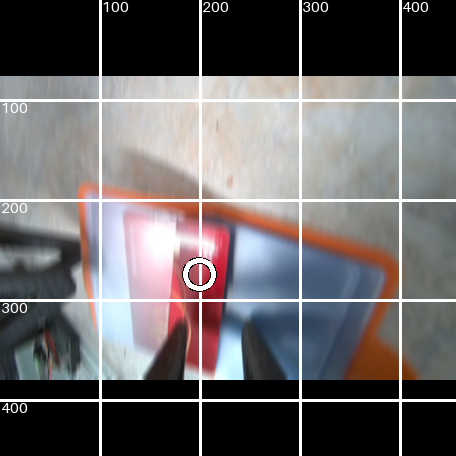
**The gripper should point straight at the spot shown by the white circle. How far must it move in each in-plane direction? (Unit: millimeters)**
Left by 5 millimetres / up by 24 millimetres.

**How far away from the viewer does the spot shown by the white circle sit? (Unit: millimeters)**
Around 93 millimetres.

